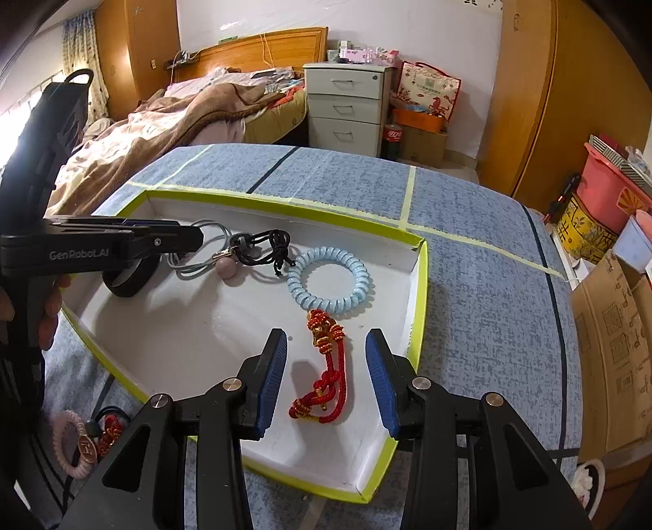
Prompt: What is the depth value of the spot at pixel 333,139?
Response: 120.3 cm

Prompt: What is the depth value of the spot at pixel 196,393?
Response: 11.8 cm

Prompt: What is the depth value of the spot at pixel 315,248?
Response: 17.7 cm

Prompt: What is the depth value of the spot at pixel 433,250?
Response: 18.9 cm

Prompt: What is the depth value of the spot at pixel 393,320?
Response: 14.9 cm

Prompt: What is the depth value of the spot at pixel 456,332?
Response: 14.2 cm

